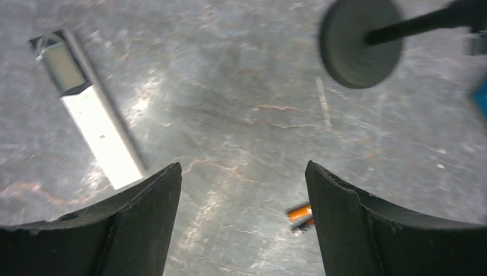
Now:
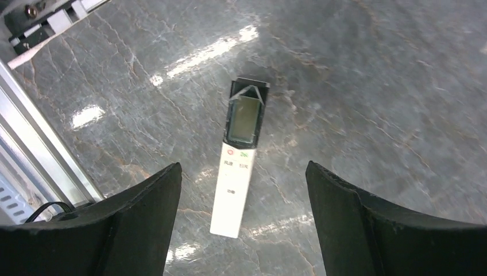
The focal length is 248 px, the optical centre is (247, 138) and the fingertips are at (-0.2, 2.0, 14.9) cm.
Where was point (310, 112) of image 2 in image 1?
[123, 40]
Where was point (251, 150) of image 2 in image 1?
[89, 87]
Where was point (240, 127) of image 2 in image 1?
[65, 74]
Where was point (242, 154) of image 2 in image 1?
[85, 96]
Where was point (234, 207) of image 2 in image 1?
[115, 150]
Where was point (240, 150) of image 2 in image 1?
[80, 94]
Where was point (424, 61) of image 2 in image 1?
out of view
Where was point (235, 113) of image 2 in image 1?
[52, 65]
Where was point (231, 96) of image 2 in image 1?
[38, 53]
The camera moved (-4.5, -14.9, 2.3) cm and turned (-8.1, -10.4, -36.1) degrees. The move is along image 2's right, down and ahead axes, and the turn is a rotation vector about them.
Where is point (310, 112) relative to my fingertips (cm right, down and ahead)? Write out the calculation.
In image 1: (123, 40)
Lens distortion: small
With the camera's turn undone = (123, 40) rotated by (8.1, 10.4, 36.1) degrees = (257, -40)
Parallax in y = -40 - 112 = -152 px
Pixels from centre = -40 - 138 = -178 px
Depth = (focal length · move down - pixels from centre · move ahead) / parallax = (248 · (-14.9) - (-178) · 2.3) / (-152) = (-3695.2 - (-409.4)) / (-152) = -3285.8 / (-152) = 21.6 cm
Right of the camera = (x - centre x) · depth / focal length = (310 - 247) · 21.6 / 248 = 5.5 cm
Down from the camera = (y - centre y) · depth / focal length = (112 - 138) · 21.6 / 248 = -2.3 cm
Offset = (right, down, depth) - fingertips = (5.5, -2.3, 21.6) - (-0.2, 2.0, 14.9) = (5.7, -4.3, 6.7) cm
Between the fingers? no
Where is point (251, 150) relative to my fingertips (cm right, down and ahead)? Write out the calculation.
In image 1: (89, 87)
Lens distortion: small
With the camera's turn undone = (89, 87) rotated by (8.1, 10.4, 36.1) degrees = (204, -13)
Parallax in y = -13 - 150 = -163 px
Pixels from centre = -13 - 138 = -151 px
Depth = (focal length · move down - pixels from centre · move ahead) / parallax = (248 · (-14.9) - (-151) · 2.3) / (-163) = (-3695.2 - (-347.3)) / (-163) = -3347.9 / (-163) = 20.5 cm
Right of the camera = (x - centre x) · depth / focal length = (251 - 247) · 20.5 / 248 = 0.3 cm
Down from the camera = (y - centre y) · depth / focal length = (150 - 138) · 20.5 / 248 = 1.0 cm
Offset = (right, down, depth) - fingertips = (0.3, 1.0, 20.5) - (-0.2, 2.0, 14.9) = (0.5, -1.0, 5.6) cm
Between the fingers? no
